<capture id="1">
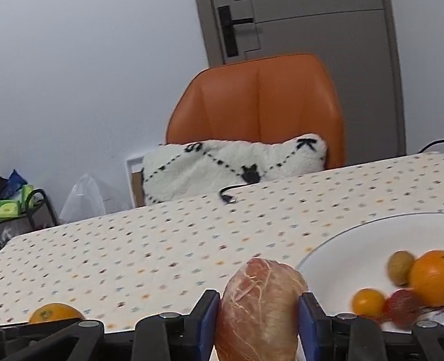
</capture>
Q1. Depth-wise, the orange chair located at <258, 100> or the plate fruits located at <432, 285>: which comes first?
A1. plate fruits

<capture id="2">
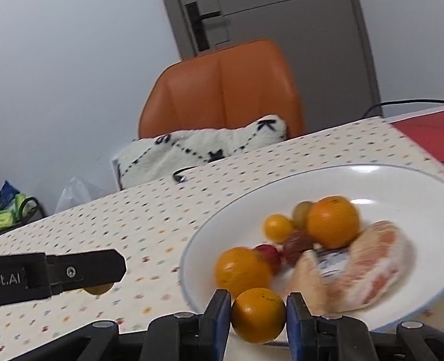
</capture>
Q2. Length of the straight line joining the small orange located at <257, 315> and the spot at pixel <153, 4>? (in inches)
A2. 67.8

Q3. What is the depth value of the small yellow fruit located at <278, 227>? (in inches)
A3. 11.5

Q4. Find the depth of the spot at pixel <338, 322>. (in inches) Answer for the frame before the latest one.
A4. 3.7

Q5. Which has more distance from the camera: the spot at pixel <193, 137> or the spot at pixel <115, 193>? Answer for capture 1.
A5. spot at pixel <115, 193>

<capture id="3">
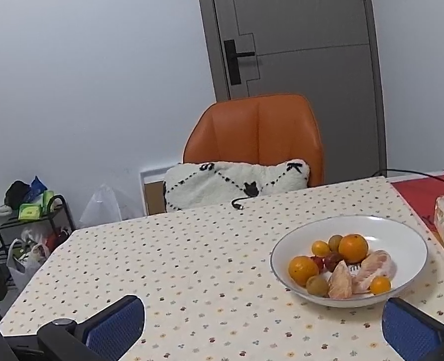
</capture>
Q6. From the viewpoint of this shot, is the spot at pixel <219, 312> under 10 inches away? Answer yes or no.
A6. No.

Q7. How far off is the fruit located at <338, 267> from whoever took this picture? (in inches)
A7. 16.7

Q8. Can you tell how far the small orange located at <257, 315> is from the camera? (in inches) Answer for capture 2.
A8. 4.8

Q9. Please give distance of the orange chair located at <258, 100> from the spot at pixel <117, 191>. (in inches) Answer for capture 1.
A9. 40.1

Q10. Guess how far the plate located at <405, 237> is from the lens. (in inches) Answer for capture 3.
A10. 17.9

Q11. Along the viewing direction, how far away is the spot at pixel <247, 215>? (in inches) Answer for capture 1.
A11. 17.5

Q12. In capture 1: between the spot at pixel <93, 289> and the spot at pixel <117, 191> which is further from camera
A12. spot at pixel <117, 191>

